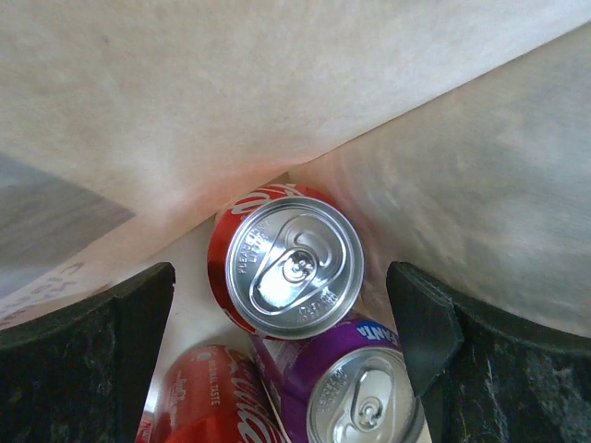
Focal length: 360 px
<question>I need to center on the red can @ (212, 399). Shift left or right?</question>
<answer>left</answer>
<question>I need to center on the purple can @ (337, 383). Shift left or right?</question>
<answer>right</answer>
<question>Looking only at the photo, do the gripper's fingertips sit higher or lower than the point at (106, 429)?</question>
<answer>higher</answer>
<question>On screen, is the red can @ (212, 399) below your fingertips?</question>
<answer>yes</answer>
